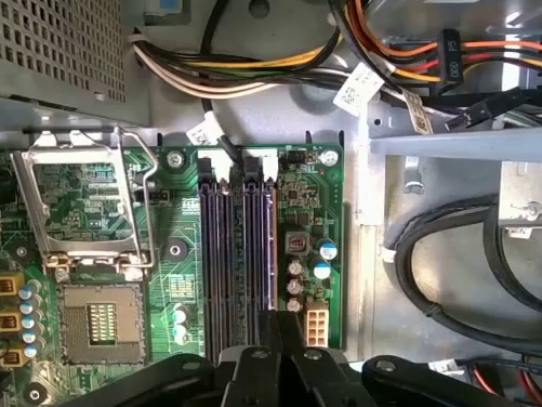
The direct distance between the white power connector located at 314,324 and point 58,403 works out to 13.7 cm.
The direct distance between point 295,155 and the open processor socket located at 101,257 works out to 10.2 cm.
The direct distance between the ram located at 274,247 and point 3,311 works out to 13.5 cm.
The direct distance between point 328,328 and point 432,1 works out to 14.9 cm.
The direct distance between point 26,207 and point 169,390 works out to 12.5 cm.
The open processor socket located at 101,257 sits 19.5 cm from the camera.
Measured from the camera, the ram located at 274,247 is 19.6 cm away.
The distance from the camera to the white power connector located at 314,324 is 20.3 cm.
